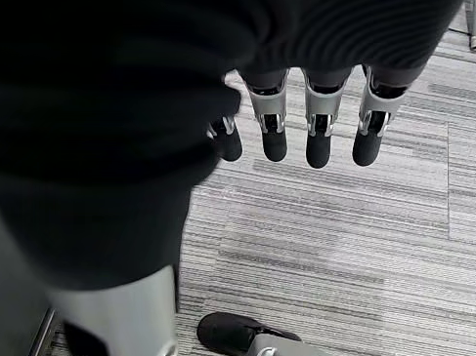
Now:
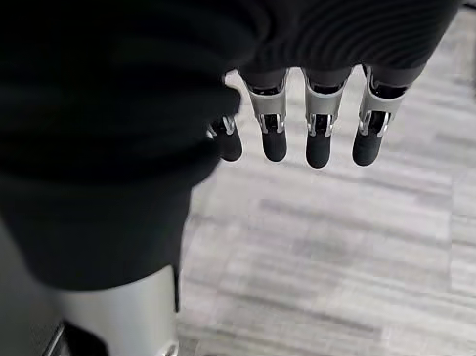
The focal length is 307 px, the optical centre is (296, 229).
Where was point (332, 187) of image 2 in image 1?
hidden
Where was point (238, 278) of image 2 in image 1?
[239, 239]
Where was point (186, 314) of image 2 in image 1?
[189, 274]
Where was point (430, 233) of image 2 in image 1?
[428, 185]
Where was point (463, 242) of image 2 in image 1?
[461, 192]
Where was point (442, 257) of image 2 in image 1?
[440, 208]
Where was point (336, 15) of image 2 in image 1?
on the gripper
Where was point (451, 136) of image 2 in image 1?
[445, 86]
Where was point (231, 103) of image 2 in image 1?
on the gripper
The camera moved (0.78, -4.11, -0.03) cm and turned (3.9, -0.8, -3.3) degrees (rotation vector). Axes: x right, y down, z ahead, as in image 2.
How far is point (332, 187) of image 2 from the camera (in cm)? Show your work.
In image 1: hidden, so can't triangulate
Depth ≈ 67.3 cm
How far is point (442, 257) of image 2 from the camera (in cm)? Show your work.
In image 1: (440, 208)
Lens distortion: small
Without the rotation = (440, 208) rotated by (-3.9, 0.8, 3.3) degrees = (445, 237)
Shift in y = 237 - 257 = -20 px
Pixels from centre = 237 - 229 = 8 px
Depth = (focal length × move down - pixels from centre × move ahead) / shift = (307 × (-4.11) - 8 × (-0.03)) / (-20) = (-1261.77 - (-0.24)) / (-20) = -1261.53 / (-20) = 63.1 cm
